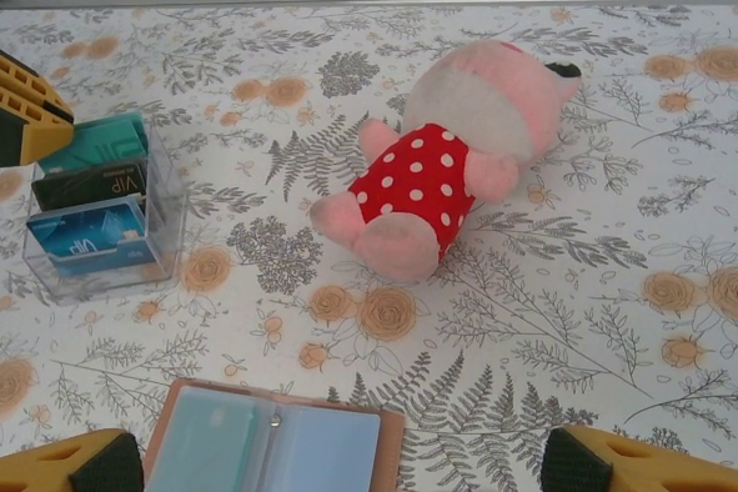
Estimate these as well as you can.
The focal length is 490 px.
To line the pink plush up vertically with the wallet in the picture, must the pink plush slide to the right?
No
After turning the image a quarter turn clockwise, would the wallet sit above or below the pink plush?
Above
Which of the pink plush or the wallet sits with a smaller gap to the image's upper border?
The pink plush
